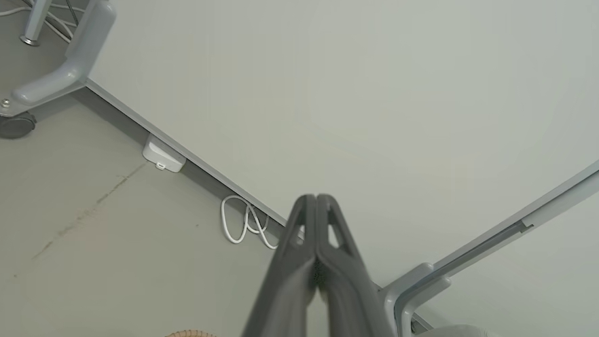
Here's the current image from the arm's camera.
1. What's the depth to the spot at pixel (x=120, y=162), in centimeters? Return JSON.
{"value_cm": 75.0}
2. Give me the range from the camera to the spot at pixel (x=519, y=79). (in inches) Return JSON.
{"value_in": 24.8}
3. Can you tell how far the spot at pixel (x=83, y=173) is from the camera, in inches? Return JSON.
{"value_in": 26.5}
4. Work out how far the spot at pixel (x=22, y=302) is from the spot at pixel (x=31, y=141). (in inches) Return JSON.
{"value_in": 12.4}
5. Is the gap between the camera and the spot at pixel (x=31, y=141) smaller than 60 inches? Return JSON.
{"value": true}
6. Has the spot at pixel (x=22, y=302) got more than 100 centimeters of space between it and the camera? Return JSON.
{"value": false}
